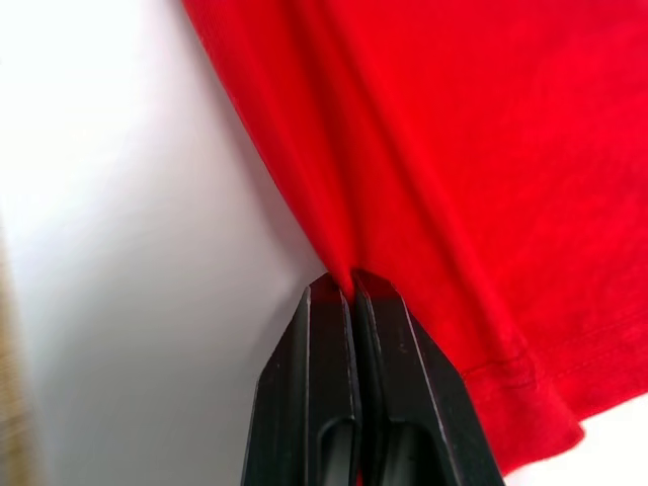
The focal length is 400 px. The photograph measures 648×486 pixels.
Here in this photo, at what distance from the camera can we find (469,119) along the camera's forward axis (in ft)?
0.359

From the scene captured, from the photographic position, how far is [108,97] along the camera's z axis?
0.320ft

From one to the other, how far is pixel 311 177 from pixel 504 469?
8.3 centimetres

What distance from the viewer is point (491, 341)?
98 millimetres

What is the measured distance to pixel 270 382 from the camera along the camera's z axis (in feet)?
0.205

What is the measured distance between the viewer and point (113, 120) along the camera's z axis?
96mm

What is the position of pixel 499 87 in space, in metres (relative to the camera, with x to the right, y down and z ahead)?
(0.050, -0.043, 0.112)

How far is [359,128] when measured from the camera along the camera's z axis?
0.099 m

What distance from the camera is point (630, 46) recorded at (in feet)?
0.406

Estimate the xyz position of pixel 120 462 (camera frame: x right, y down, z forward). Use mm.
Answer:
(-42, 46, 82)

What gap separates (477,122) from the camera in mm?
110

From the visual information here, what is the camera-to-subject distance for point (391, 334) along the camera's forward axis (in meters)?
0.068

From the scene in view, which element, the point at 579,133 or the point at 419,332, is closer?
the point at 419,332

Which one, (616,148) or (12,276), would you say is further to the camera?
(616,148)

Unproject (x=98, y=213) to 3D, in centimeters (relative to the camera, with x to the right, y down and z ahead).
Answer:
(-5.2, -0.6, 9.1)

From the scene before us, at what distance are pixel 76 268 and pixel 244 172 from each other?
4.3 centimetres

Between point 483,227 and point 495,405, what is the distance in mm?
45

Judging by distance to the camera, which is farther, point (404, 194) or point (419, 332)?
point (404, 194)

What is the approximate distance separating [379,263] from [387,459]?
0.046 meters

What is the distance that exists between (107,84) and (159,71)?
1.3 centimetres
